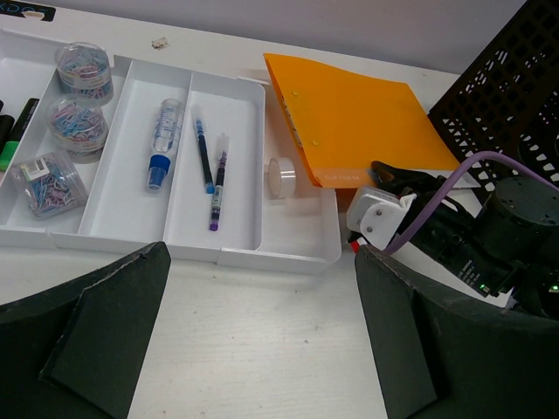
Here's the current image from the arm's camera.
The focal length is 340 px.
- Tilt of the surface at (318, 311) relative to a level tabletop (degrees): 0
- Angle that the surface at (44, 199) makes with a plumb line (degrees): 42
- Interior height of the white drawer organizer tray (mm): 34
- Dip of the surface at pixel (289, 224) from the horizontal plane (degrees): 1
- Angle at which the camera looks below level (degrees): 56
